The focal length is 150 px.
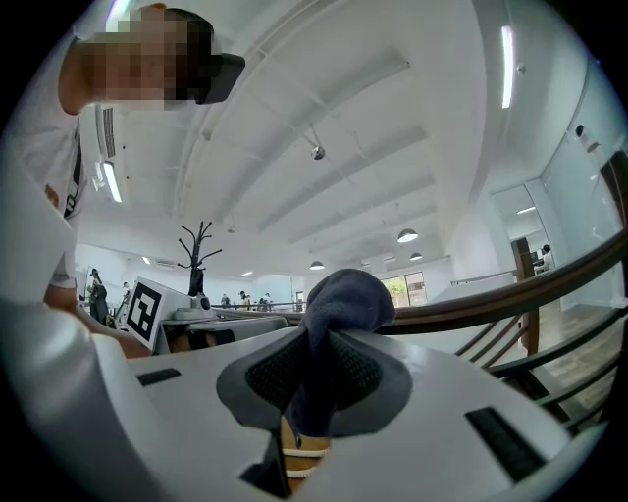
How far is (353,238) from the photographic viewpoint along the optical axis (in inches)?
242.24

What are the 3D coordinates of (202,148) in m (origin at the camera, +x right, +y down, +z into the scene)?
(-2.391, -2.199, 2.259)

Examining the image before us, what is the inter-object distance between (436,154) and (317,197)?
3.408 meters

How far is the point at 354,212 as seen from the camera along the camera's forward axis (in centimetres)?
484.8

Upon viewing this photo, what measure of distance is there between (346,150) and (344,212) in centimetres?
210.0

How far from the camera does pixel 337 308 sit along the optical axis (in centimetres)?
10.2

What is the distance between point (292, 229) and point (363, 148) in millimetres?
3689

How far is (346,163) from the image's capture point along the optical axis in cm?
332.5

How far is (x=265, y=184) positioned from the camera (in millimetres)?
3646

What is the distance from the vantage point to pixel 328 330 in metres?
0.097

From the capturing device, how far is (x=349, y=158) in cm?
320.0

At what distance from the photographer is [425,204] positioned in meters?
4.339

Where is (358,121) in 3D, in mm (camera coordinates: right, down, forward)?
(830, -2644, 2323)

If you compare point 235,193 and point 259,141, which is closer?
point 259,141

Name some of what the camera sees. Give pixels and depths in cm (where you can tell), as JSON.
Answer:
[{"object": "cloth", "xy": [343, 295]}, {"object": "black coat rack", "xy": [196, 282], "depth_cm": 94.7}]

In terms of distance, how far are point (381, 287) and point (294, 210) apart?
4.849 m

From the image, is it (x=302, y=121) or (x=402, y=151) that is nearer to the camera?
(x=302, y=121)

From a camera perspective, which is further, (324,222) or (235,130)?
(324,222)
